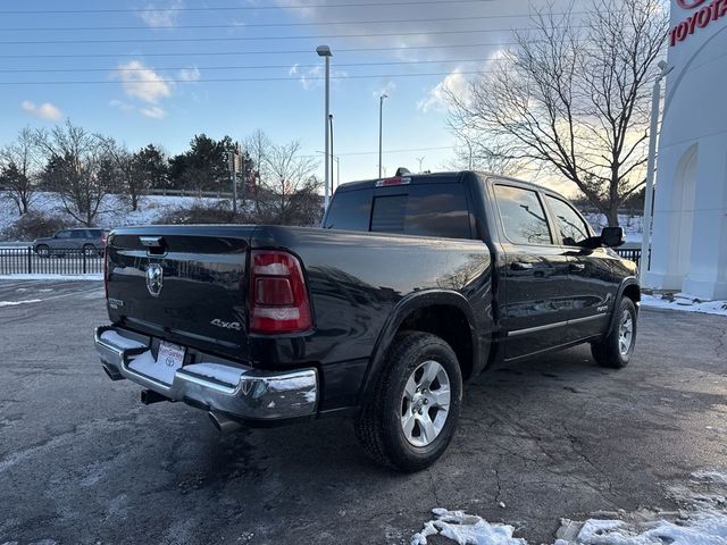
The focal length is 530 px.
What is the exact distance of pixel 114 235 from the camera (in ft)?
12.6

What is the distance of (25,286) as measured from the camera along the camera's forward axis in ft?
47.8

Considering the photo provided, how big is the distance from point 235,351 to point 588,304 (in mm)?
3755

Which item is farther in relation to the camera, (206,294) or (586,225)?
(586,225)

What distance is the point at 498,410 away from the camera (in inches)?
180

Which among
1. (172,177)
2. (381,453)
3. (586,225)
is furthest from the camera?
(172,177)

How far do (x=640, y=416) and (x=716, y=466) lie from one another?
950 millimetres

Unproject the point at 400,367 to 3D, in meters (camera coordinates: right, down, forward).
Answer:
(0.22, 0.56, 3.15)

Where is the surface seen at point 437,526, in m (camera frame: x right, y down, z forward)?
(0.39, 1.32, 2.76)

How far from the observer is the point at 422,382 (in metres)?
3.38

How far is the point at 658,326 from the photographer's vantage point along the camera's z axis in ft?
29.2

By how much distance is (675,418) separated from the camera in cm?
443

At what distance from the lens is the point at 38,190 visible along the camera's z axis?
48562 mm

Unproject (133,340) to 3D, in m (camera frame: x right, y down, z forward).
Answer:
(-1.55, 0.46, 3.59)

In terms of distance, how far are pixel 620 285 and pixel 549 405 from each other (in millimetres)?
1908

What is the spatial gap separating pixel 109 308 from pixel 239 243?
179 cm

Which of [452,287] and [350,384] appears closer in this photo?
[350,384]

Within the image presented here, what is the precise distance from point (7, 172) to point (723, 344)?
184ft

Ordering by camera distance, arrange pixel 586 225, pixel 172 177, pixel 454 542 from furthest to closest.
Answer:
pixel 172 177, pixel 586 225, pixel 454 542

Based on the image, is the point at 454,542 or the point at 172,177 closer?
the point at 454,542

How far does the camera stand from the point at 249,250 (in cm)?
265

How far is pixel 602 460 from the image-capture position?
11.8 feet

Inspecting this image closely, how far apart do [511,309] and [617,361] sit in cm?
257
